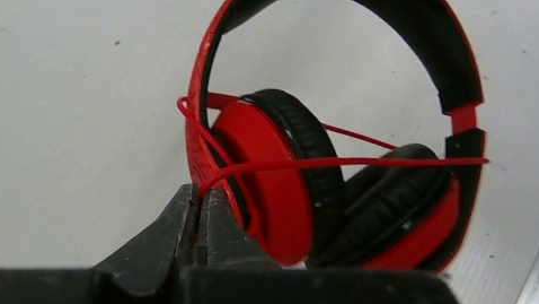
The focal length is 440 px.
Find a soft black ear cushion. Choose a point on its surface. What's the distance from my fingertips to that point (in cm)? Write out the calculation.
Where the fingertips would meet: pixel (203, 197), depth ≈ 14.9 cm
Soft black ear cushion: pixel (389, 200), depth ≈ 21.6 cm
Forward = object depth - fingertip depth = 21.6 - 14.9 = 6.7 cm
Right of the fingertips ≈ 8.9 cm
Down from the fingertips ≈ 0.9 cm
Distance = √(forward² + right² + down²) = √(6.7² + 8.9² + 0.9²) = 11.2 cm
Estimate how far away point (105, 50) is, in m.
0.533
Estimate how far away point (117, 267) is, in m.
0.080
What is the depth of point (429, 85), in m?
0.454
